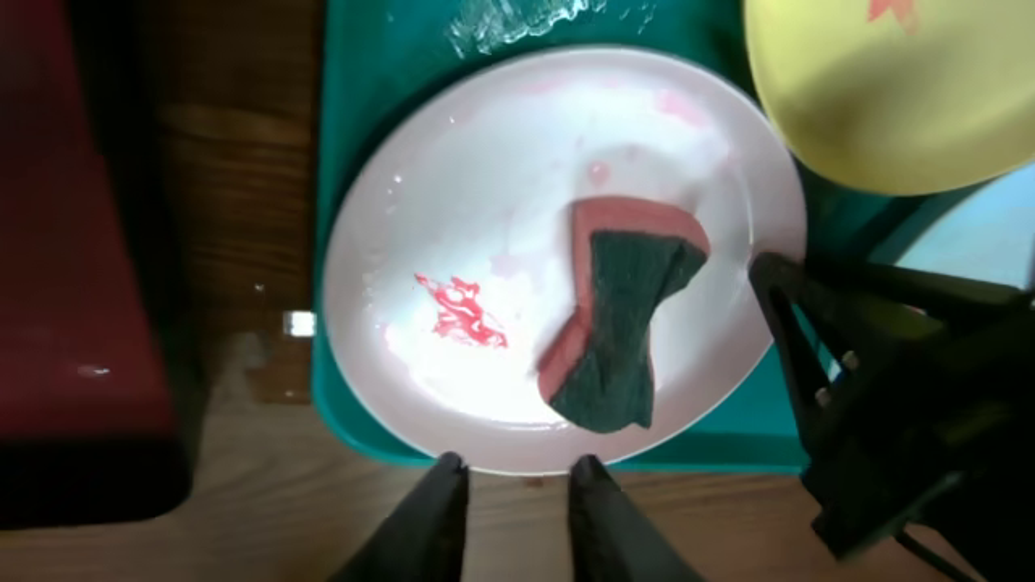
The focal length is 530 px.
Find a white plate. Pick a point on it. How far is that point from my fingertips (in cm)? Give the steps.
Where the fingertips would meet: at (514, 478), depth ≈ 9.5 cm
White plate: at (576, 123), depth ≈ 18.5 cm
Forward = object depth − fingertip depth = 18.5 − 9.5 = 9.0 cm
Right of the fingertips ≈ 2.1 cm
Down from the fingertips ≈ -9.3 cm
Total distance = √(forward² + right² + down²) = √(9.0² + 2.1² + (-9.3)²) = 13.1 cm
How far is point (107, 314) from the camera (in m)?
0.192
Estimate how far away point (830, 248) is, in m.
0.237
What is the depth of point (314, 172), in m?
0.183
